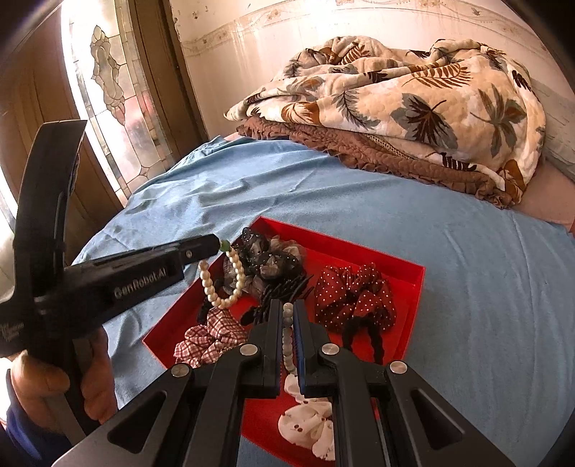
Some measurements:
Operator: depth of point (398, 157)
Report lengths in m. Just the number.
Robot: 0.405
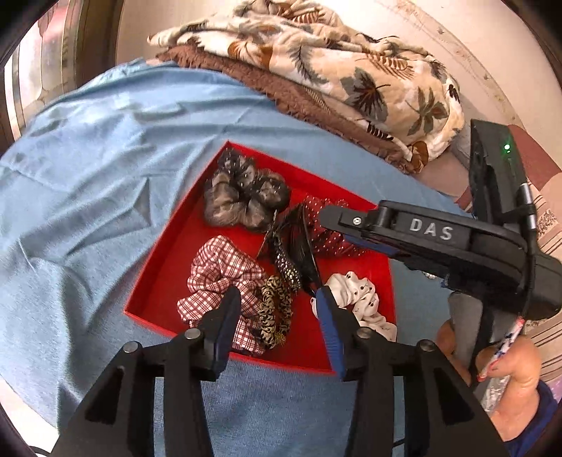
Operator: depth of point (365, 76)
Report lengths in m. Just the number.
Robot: 0.372
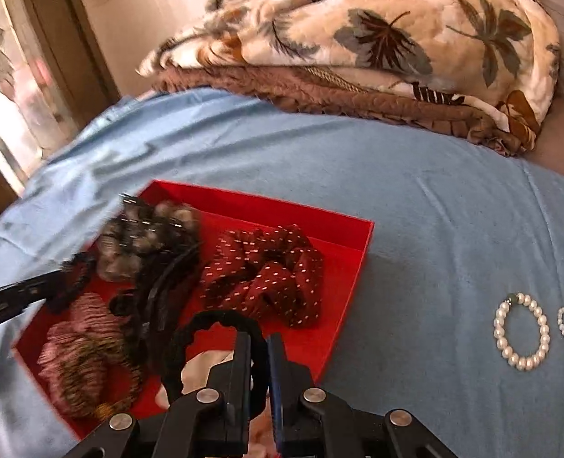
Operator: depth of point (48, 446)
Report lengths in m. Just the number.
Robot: 0.110
